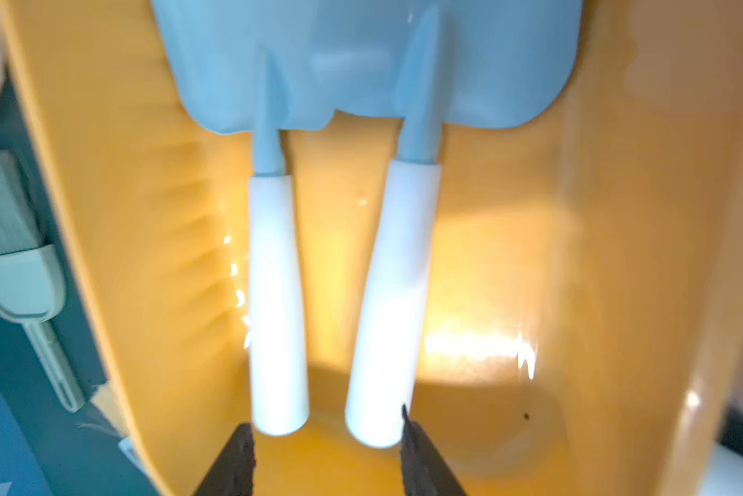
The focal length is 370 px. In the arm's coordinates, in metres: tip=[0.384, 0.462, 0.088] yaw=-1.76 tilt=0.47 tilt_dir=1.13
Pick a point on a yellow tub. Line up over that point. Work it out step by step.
Yellow tub: pixel (648, 226)
Spot straight below the gripper: (381, 346)
Gap right in the picture ≈ 0.061 m
Gap up in the picture ≈ 0.055 m
Picture right, in the arm's axes = (cos(yaw), sin(yaw)) = (cos(-1.76), sin(-1.76)) = (-0.188, -0.982)
Picture up, in the arm's axes = (-sin(yaw), cos(yaw)) = (0.982, -0.188)
Move = gap right × picture right + gap up × picture up = 0.061 × (-0.188, -0.982) + 0.055 × (0.982, -0.188) = (0.043, -0.070) m
New position = tip + move = (0.384, 0.462) + (0.043, -0.070) = (0.427, 0.392) m
Distance to move = √(0.043² + (-0.070)²) = 0.082 m
Lined up already (within 0.02 m)? 0.082 ≥ 0.02, so no
